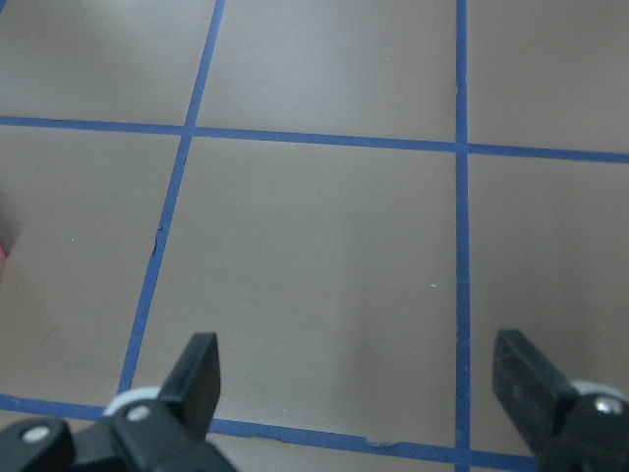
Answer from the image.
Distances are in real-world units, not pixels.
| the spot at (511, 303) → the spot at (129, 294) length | 0.29 meters |
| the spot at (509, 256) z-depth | 0.35 meters |
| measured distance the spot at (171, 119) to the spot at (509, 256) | 0.31 meters |
